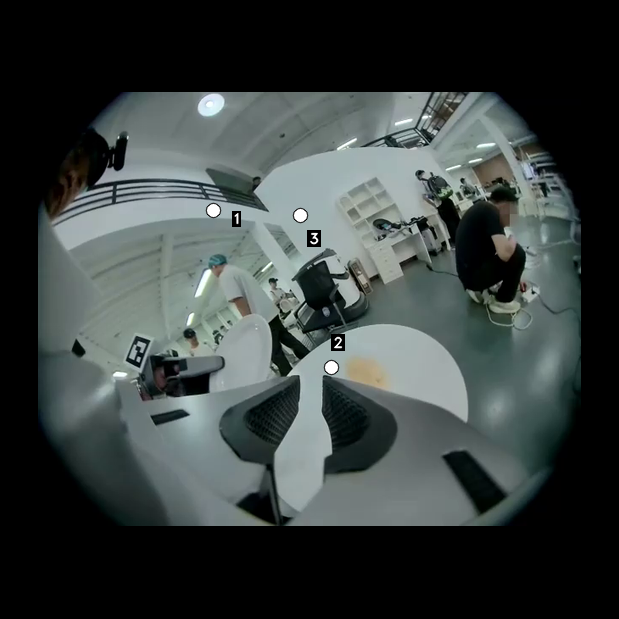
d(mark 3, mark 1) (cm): 176
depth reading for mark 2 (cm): 38
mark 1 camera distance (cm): 124
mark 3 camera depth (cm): 240
